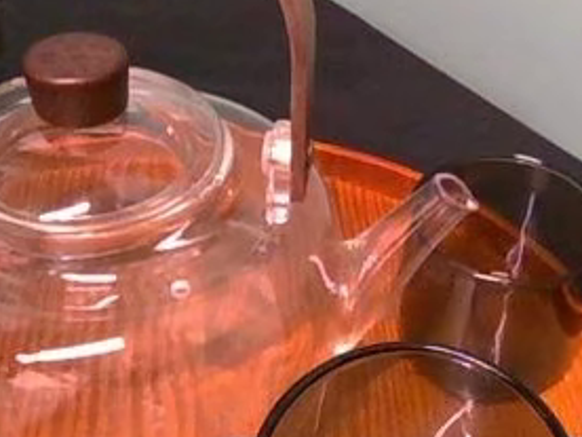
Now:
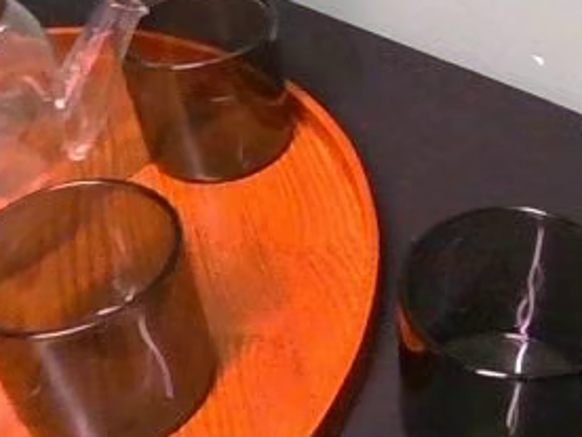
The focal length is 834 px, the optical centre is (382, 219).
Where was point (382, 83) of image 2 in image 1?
out of view
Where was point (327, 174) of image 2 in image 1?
out of view
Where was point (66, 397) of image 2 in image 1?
out of view
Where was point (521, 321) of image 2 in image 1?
out of view
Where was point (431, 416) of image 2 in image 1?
out of view
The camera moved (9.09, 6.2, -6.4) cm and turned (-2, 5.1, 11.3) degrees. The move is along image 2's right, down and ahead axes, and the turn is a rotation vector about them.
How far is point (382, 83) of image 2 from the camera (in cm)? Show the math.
Match in image 1: out of view, so can't triangulate
Depth by eye ≈ 42.6 cm
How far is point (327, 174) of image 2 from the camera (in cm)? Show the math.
Match in image 1: out of view, so can't triangulate
Depth by eye ≈ 35.8 cm
